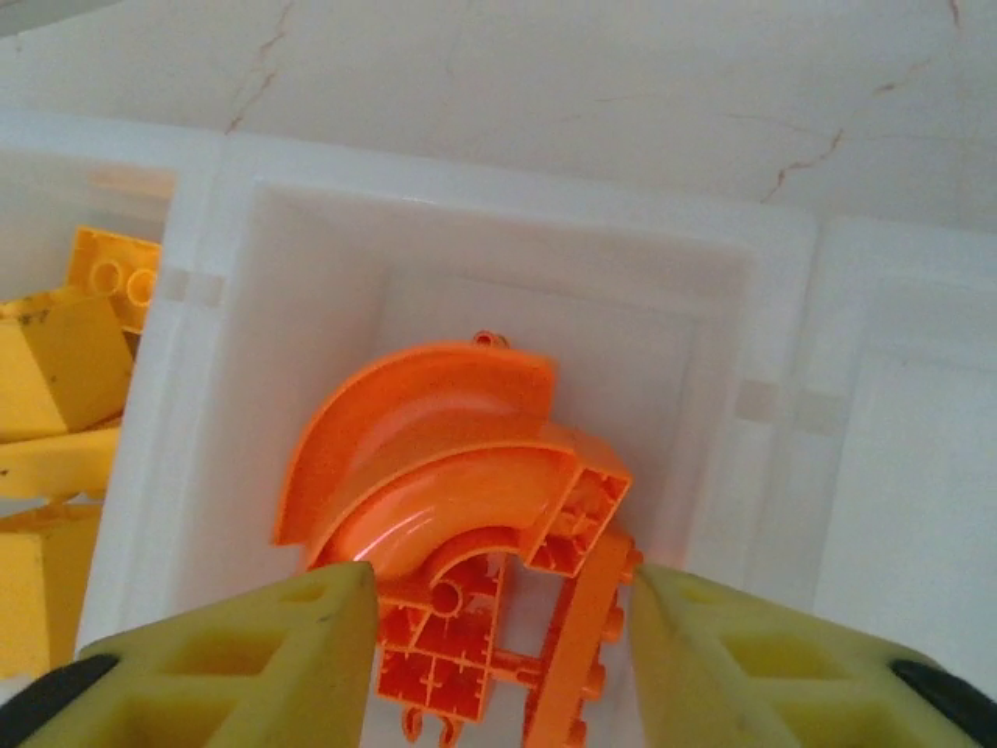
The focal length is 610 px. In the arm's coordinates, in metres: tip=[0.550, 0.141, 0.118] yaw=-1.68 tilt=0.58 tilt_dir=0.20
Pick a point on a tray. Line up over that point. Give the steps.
Tray: pixel (764, 405)
Where the gripper would land: (546, 533)
Offset right in the picture ≈ 0.042 m
Offset up in the picture ≈ 0.029 m
Picture right, in the arm's axes = (cos(yaw), sin(yaw)) = (cos(-1.68), sin(-1.68)) = (-0.109, -0.994)
Picture up, in the arm's axes = (-sin(yaw), cos(yaw)) = (0.994, -0.109)
Move = offset right × picture right + offset up × picture up = 0.042 × (-0.109, -0.994) + 0.029 × (0.994, -0.109) = (0.024, -0.045) m
Target = tip + move = (0.550, 0.141) + (0.024, -0.045) = (0.574, 0.096) m
Length of the move = √(0.024² + (-0.045)²) = 0.051 m
Lined up to begin with (within 0.02 m)? 0.051 ≥ 0.02, so no
